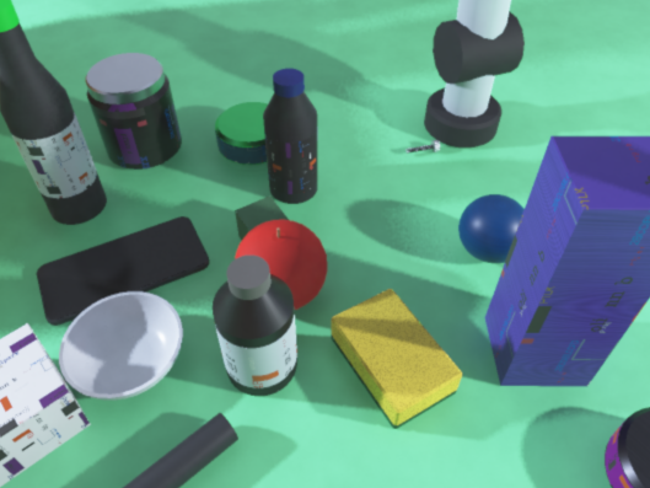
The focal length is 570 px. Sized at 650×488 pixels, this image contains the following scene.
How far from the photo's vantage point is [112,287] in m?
0.536

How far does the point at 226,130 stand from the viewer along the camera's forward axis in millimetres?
648

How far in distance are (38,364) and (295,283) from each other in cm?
20.6

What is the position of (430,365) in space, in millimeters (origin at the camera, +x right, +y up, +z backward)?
(83, -95, -459)

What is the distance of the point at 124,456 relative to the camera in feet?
1.451

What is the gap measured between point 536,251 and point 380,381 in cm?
15.4

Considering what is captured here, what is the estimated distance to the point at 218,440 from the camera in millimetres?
428

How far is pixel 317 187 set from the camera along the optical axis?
63.4 cm

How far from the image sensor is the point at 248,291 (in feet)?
1.285

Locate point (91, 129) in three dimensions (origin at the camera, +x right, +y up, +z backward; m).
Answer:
(-0.295, 0.145, -0.705)

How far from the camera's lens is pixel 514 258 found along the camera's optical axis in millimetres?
443

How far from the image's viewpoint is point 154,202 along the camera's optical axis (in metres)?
0.621
